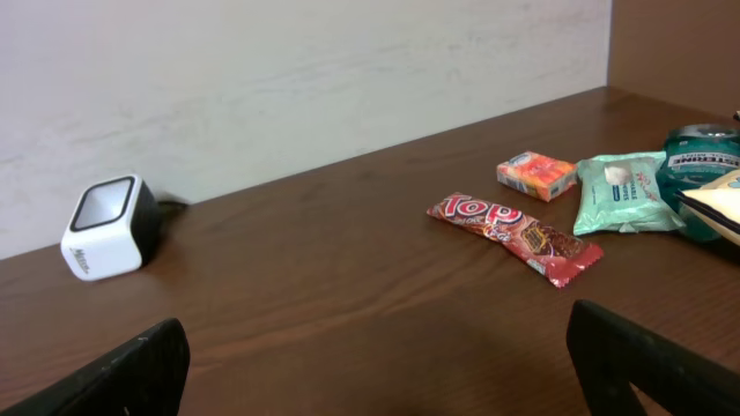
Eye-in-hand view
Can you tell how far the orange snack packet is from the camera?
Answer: 410 mm.
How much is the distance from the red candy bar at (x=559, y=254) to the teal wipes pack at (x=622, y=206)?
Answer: 75 mm.
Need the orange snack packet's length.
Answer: 80 mm.
